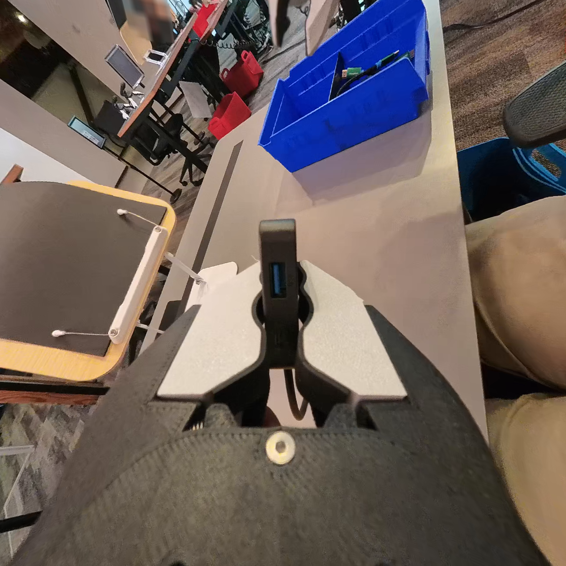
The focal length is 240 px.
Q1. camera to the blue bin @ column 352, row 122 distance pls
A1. about 41.5 centimeters

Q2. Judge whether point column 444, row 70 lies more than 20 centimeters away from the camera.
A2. yes

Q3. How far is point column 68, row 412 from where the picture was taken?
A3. about 261.6 centimeters

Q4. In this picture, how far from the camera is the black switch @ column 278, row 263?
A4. about 8.4 centimeters

